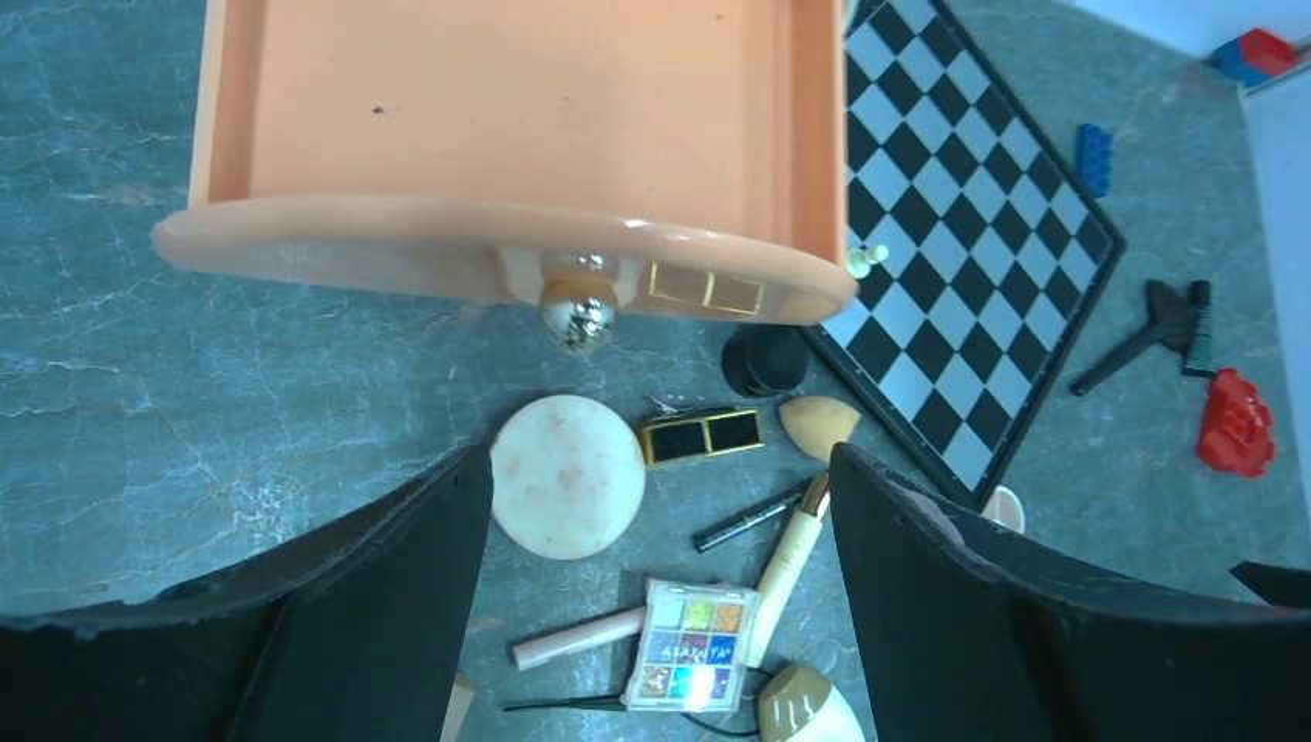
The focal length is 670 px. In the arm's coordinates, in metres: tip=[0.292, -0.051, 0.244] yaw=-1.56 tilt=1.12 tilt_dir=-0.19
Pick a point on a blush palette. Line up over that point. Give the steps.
Blush palette: at (690, 671)
Where the gripper would land: (496, 488)
Error right in the picture ~ 0.110 m
Error up in the picture ~ -0.102 m
Picture right, in the arm's axes = (cos(yaw), sin(yaw)) = (cos(-1.56), sin(-1.56)) = (0.011, -1.000)
Picture up, in the arm's axes = (-sin(yaw), cos(yaw)) = (1.000, 0.011)
Move = error right * picture right + error up * picture up = 0.110 * (0.011, -1.000) + (-0.102) * (1.000, 0.011) = (-0.101, -0.111) m
Goal = tip + move = (0.292, -0.051) + (-0.101, -0.111) = (0.191, -0.162) m
Distance to move = sqrt((-0.101)**2 + (-0.111)**2) = 0.150 m
Lined up before the move (within 0.02 m)? 0.150 >= 0.02, so no
